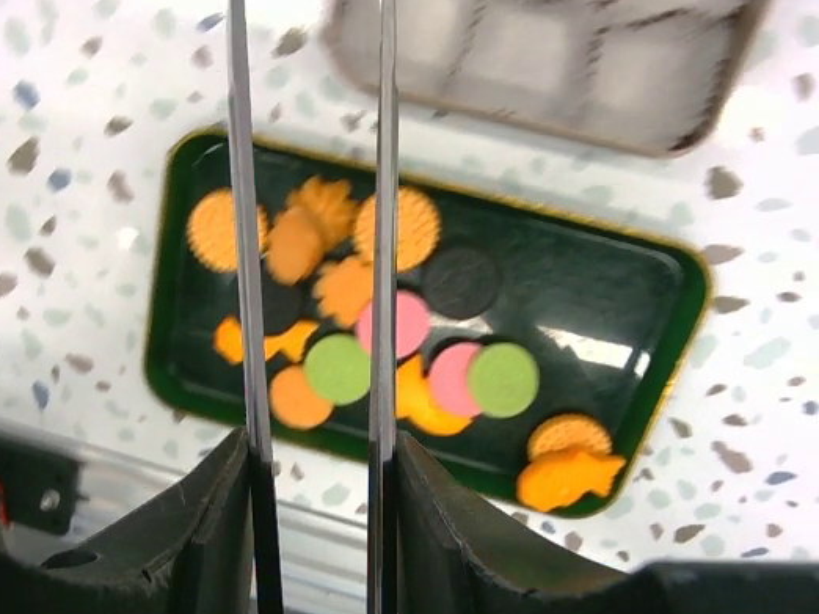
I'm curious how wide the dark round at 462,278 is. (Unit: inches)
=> About 1.7 inches.
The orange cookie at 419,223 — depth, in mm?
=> Roughly 349 millimeters from the viewpoint.
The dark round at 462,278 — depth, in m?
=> It's about 0.354 meters away.
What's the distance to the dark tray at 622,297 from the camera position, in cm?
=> Approximately 36.0 centimeters.
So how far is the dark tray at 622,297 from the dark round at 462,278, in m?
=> Just about 0.096 meters.
